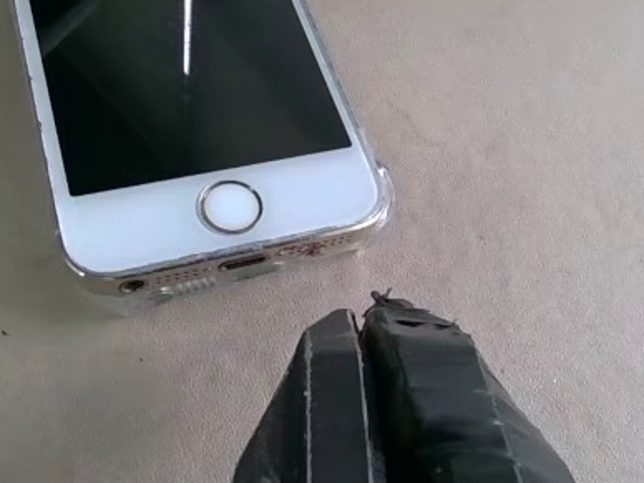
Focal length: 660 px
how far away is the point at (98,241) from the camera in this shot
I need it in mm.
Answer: 105
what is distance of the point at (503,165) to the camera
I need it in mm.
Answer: 150
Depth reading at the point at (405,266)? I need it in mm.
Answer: 135
